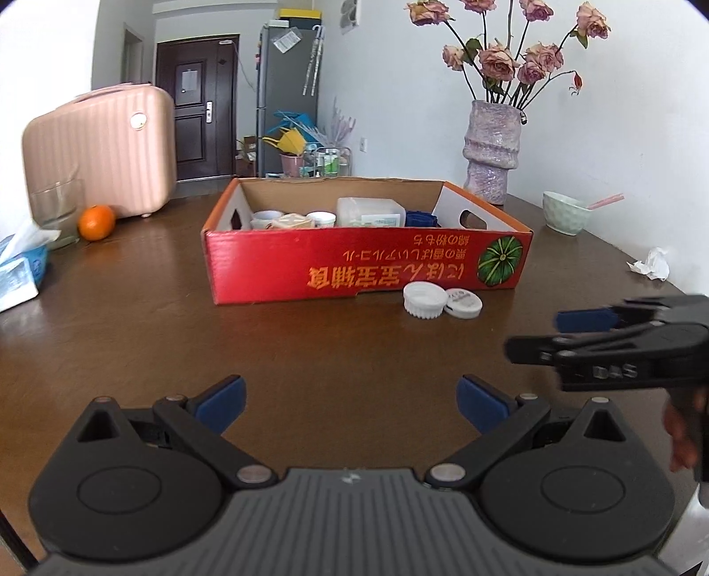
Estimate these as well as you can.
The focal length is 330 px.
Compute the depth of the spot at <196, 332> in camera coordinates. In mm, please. About 249 millimeters from the camera.
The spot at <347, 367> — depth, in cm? Somewhere near 23.0 centimeters.
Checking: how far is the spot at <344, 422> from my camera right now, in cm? The camera is 18.9 centimeters from the spot at <344, 422>.
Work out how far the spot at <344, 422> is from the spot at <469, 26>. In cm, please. Close to 129.8 centimeters.
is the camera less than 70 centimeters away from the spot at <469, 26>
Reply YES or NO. NO.
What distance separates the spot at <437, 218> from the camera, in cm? 50.9 centimeters from the camera.
